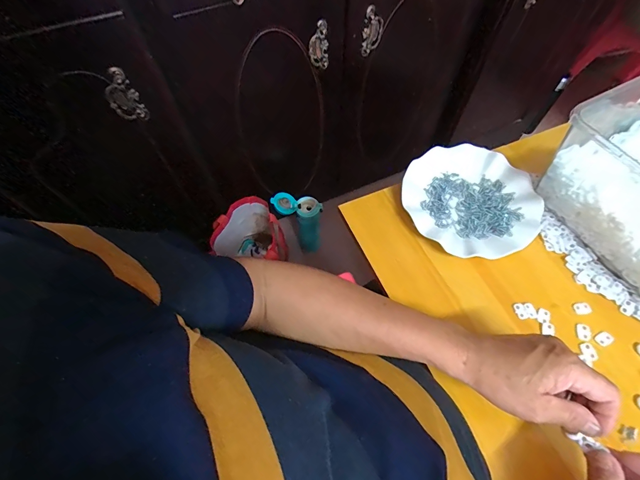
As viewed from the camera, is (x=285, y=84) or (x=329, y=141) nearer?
(x=285, y=84)

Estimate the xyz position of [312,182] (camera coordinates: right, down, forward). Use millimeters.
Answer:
(-20, -163, 930)

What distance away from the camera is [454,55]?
76.1 cm

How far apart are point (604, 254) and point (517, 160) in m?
0.189

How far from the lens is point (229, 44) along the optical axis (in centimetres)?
54.9

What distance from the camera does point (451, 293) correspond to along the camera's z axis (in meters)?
0.412

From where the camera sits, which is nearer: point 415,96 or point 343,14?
point 343,14

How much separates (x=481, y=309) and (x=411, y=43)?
58.9 cm

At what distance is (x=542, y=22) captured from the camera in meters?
0.752

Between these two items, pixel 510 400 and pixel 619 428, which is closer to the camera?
pixel 510 400

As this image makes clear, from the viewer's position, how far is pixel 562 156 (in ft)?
1.357

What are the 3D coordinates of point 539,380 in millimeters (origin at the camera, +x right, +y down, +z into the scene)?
(185, 118, 276)

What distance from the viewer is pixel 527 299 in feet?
1.329

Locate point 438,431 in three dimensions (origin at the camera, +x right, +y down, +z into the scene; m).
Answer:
(0.101, 0.163, 0.279)

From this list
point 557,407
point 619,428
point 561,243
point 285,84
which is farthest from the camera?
point 285,84

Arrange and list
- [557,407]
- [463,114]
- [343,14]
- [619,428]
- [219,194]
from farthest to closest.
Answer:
[463,114]
[219,194]
[343,14]
[619,428]
[557,407]

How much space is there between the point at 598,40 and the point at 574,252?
1192 mm

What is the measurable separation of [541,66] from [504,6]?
0.296 m

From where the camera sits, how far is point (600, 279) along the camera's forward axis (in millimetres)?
413

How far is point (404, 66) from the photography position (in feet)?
2.450

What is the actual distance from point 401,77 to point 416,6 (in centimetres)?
15.0

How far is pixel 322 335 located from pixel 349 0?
1.879ft

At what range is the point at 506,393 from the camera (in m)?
0.287
